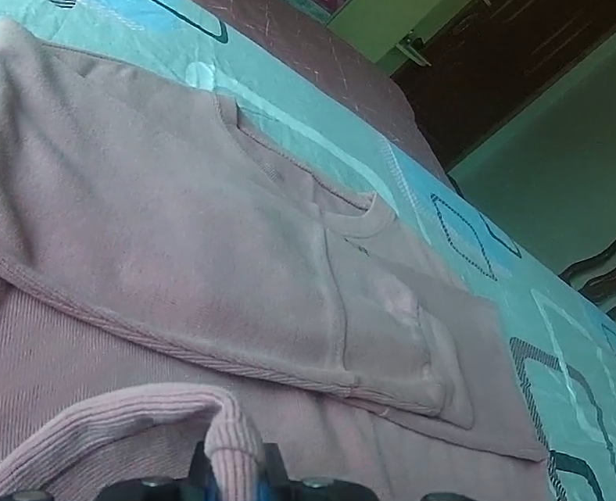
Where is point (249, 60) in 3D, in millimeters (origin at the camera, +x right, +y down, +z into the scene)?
(-55, -193, 567)

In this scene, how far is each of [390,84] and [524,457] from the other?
72.54 inches

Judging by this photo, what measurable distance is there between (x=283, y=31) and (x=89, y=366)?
1.566 metres

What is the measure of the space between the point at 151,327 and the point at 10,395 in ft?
0.244

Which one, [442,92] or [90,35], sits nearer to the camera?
[90,35]

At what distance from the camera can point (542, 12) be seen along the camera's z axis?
3110 millimetres

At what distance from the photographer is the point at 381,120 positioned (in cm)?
165.5

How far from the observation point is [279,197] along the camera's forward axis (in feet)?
1.352

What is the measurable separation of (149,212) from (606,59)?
151.07 inches

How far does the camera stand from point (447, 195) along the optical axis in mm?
771

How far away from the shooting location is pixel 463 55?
3269 millimetres

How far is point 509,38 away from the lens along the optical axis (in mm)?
3224

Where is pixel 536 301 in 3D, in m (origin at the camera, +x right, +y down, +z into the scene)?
(0.327, 0.065, 0.786)

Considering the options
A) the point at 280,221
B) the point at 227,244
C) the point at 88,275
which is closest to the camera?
the point at 88,275

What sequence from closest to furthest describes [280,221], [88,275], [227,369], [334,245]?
[88,275] → [227,369] → [280,221] → [334,245]

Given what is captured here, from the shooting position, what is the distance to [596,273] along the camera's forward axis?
8.921 feet

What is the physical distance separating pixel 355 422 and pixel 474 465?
0.428 feet

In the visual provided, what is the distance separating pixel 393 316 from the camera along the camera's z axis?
0.410 metres

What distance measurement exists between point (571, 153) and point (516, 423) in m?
3.211

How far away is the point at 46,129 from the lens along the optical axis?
280 millimetres

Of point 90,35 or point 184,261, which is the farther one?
point 90,35

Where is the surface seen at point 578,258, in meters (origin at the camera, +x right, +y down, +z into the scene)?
(1.463, 0.008, 2.908)

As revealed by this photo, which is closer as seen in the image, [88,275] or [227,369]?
[88,275]
